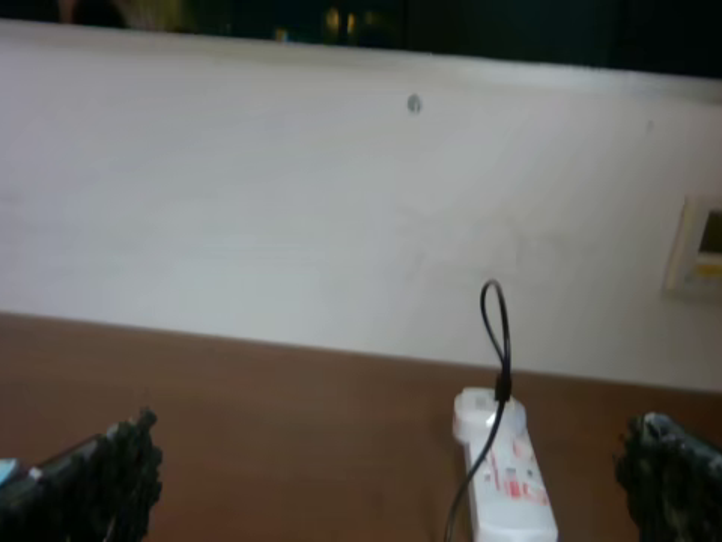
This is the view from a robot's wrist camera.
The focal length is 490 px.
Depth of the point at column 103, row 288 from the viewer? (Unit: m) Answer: 0.711 metres.
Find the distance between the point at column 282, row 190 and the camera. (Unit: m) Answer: 0.632 metres.
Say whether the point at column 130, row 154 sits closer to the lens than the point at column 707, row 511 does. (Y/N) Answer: N.
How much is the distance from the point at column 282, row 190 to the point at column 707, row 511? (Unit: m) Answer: 0.601 metres.
